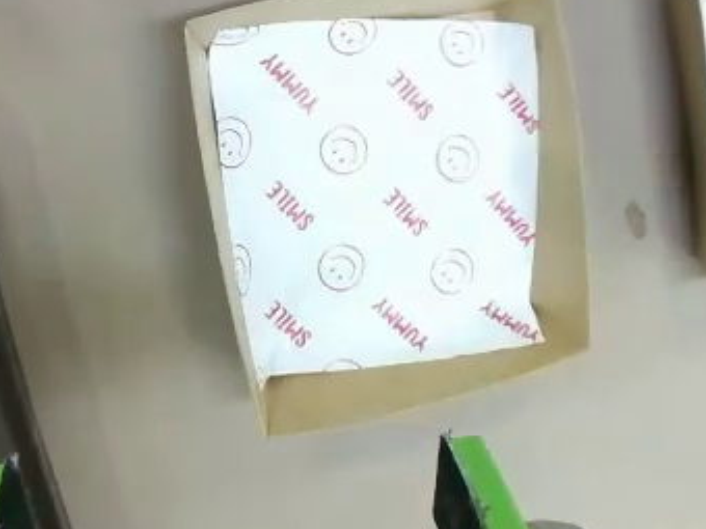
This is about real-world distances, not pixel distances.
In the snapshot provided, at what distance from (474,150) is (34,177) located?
163 millimetres

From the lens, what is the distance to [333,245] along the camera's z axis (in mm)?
278

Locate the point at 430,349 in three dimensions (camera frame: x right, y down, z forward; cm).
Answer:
(3.1, 3.3, 29.4)

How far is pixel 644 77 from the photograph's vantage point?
301 millimetres

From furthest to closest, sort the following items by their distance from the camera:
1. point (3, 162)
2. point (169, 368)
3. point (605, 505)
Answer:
point (605, 505) > point (169, 368) > point (3, 162)

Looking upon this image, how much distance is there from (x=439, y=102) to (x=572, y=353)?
0.108m

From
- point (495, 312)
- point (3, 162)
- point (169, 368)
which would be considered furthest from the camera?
point (495, 312)

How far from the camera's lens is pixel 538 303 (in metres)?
0.300

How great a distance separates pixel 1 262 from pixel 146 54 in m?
0.090

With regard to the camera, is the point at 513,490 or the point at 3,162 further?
the point at 513,490

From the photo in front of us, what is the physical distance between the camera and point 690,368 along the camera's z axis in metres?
0.340

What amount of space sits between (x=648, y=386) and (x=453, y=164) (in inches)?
5.85

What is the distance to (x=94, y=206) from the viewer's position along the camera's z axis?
0.824 ft

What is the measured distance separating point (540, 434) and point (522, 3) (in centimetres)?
18.2

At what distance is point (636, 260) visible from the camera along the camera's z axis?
1.041ft

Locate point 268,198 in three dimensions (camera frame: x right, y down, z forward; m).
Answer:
(-0.030, -0.024, 0.266)

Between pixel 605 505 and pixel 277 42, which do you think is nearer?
pixel 277 42

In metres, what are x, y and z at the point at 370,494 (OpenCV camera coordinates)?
(0.009, 0.096, 0.306)

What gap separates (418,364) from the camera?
0.291 m

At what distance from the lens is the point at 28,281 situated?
0.821 ft

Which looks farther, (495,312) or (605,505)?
(605,505)

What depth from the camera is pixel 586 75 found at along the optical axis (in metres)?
0.293

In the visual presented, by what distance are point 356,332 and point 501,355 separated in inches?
2.34
